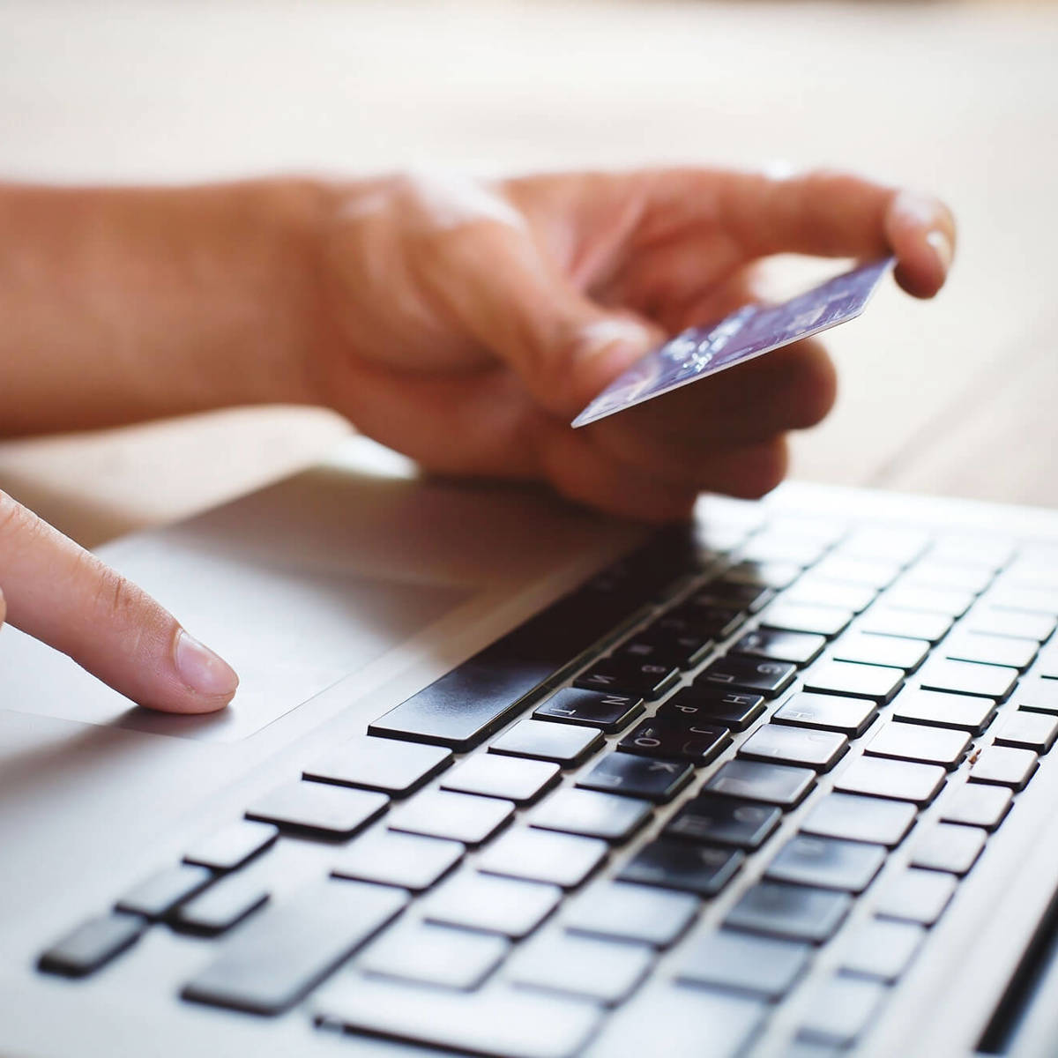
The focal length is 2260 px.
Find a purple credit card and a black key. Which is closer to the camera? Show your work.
Purple credit card: pixel (737, 339), depth ≈ 49.4 cm
Black key: pixel (293, 947), depth ≈ 34.5 cm
Comparison: 34.5 < 49.4
Closer: black key
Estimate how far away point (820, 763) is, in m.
0.400
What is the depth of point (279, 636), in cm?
47.4
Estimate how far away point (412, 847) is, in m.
0.372
